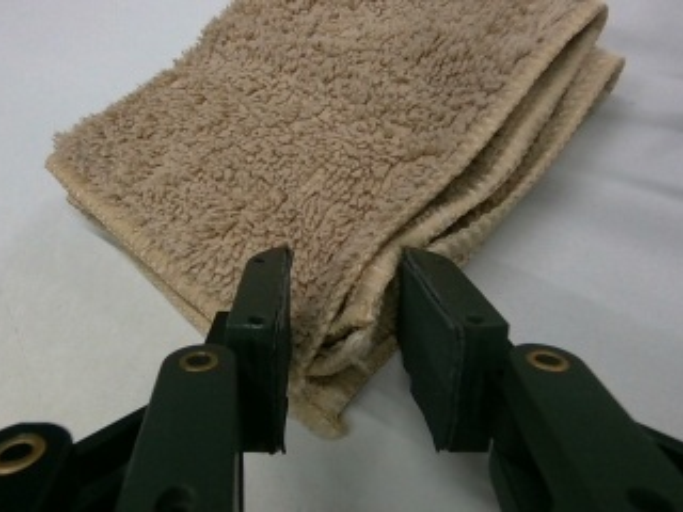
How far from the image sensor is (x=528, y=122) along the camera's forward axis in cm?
10.3

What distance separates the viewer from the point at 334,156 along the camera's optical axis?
0.117m

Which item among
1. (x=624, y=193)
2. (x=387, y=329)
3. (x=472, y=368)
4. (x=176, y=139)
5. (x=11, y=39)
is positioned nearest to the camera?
(x=472, y=368)

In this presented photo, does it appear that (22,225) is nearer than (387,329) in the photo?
No

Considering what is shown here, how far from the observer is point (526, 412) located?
62 mm

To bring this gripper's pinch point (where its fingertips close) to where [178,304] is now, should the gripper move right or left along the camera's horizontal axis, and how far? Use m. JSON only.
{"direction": "left", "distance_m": 0.047}

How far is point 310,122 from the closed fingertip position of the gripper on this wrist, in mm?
49

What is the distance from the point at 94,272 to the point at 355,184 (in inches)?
3.66

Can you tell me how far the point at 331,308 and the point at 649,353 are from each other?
0.223 ft

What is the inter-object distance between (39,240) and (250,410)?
0.128 metres

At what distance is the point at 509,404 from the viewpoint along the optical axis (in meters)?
0.068

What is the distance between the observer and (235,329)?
0.070 metres

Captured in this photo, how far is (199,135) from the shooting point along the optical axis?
0.143 metres

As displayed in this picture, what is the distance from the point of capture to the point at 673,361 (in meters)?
0.100

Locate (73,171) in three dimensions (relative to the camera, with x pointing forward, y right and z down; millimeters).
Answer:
(142, -86, -27)

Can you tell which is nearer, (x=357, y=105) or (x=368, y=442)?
(x=368, y=442)

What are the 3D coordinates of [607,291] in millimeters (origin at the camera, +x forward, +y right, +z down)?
(110, 60, 8)

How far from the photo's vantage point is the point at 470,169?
0.334ft

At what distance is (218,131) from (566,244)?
102 mm

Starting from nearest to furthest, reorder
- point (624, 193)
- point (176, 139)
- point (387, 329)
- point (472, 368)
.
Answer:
point (472, 368)
point (387, 329)
point (624, 193)
point (176, 139)

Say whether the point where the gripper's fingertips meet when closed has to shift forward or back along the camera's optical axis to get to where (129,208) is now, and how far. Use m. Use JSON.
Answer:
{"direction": "forward", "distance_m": 0.021}

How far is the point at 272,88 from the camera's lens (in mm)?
144

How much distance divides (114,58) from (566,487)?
22.8 cm

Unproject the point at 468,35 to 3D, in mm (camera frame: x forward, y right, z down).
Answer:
(118, 32, -55)

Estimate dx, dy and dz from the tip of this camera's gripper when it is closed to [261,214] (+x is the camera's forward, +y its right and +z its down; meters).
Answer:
(0.002, -0.020, -0.019)

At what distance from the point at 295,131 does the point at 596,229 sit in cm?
8.1
